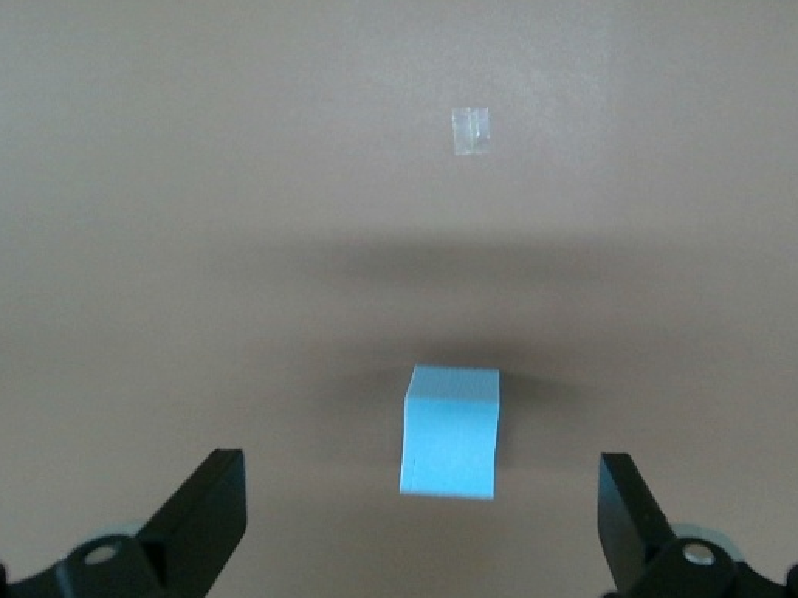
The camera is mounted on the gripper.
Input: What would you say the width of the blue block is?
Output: about 0.054 m
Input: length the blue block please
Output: about 0.082 m
